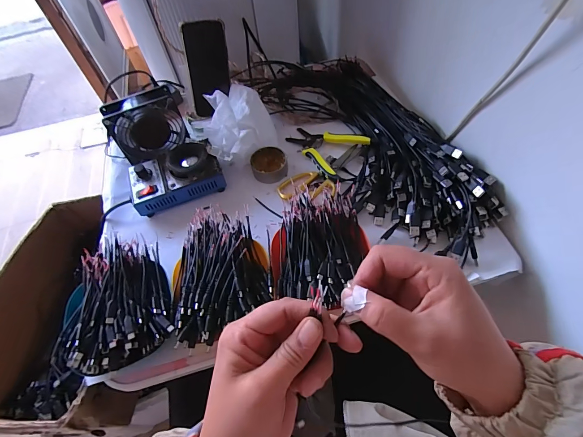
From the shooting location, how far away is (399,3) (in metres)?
0.598

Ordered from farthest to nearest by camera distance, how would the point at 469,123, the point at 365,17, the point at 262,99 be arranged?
the point at 365,17 → the point at 262,99 → the point at 469,123

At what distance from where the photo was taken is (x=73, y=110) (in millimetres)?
1605

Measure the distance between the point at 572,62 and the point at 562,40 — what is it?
0.93 inches

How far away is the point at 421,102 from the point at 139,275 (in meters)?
0.563

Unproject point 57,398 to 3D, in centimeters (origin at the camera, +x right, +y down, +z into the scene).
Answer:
(-44.5, 34.3, 61.8)

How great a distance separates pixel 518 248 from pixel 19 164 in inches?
70.35

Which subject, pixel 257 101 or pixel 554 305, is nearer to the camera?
pixel 554 305

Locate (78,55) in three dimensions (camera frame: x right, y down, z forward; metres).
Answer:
(-0.739, -0.564, 1.128)

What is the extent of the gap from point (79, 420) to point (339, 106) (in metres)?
0.685

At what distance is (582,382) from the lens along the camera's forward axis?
20.0 cm

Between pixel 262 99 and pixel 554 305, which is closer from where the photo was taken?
pixel 554 305

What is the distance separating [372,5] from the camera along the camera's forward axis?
688 millimetres

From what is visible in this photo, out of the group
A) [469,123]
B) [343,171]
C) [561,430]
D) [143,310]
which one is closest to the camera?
[561,430]

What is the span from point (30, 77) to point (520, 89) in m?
2.358

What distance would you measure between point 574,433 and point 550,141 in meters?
0.318

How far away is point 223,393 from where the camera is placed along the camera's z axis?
208 mm

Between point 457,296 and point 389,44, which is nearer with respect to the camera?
point 457,296

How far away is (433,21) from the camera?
517mm

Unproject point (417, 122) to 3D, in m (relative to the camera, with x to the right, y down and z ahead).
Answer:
(0.222, -0.168, 0.572)

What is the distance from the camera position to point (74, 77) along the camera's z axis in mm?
1826

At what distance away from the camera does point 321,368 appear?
227 millimetres

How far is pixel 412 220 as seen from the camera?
474 mm
